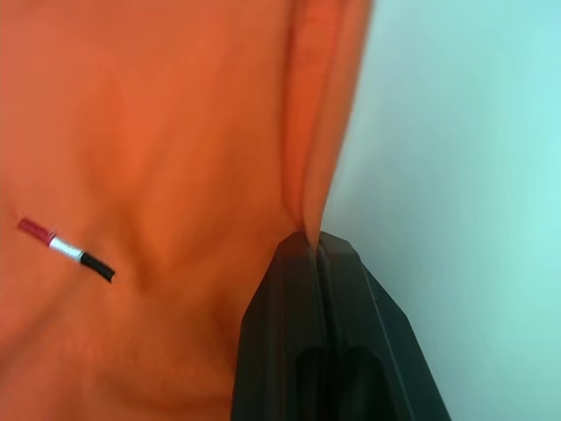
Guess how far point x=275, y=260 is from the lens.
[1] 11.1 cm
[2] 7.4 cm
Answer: 2
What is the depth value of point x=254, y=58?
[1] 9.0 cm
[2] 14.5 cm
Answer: 1
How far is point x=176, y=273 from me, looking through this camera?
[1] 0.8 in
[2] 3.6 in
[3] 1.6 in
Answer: 2
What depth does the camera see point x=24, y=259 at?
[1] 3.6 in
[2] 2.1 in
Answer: 1
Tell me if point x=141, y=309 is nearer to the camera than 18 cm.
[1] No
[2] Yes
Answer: 2
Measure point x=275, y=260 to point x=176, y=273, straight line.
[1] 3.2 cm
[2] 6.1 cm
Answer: 1
